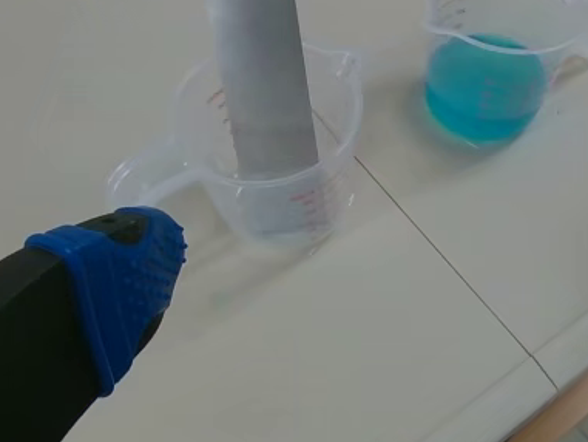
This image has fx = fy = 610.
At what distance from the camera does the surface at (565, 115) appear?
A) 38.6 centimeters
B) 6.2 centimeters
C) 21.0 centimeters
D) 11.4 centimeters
A)
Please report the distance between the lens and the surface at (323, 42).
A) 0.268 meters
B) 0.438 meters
B)
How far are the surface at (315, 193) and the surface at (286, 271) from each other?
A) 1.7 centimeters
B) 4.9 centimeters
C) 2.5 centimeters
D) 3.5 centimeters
B)
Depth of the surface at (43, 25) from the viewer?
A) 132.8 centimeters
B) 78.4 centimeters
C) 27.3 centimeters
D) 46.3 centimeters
D)
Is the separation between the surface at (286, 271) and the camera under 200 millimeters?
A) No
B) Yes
A)
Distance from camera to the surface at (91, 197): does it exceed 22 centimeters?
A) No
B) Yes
B)
